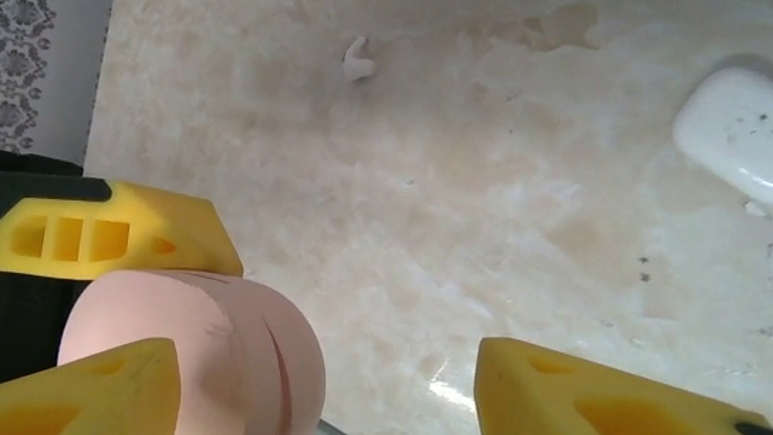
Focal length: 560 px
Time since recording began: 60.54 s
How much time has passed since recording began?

60.54 s

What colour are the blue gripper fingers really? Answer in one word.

Yellow

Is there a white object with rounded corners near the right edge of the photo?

Yes, there is a smooth white object by the right edge.

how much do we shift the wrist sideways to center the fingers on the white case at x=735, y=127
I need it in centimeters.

right: 17.6

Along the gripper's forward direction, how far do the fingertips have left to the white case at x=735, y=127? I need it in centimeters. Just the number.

14.9

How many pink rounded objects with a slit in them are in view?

Just one.

